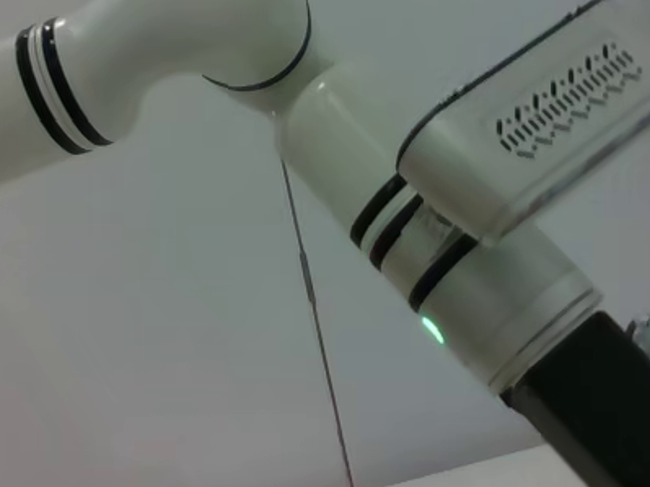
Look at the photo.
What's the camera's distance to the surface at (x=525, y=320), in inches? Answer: About 14.4 inches.
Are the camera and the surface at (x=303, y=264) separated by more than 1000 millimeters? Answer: No.
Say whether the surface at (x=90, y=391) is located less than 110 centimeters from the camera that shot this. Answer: Yes.
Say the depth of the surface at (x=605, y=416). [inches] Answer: About 14.0 inches.
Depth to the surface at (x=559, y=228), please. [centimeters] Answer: About 85.4 centimeters.
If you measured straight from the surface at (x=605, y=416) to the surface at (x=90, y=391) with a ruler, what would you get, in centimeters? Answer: About 54.0 centimeters.
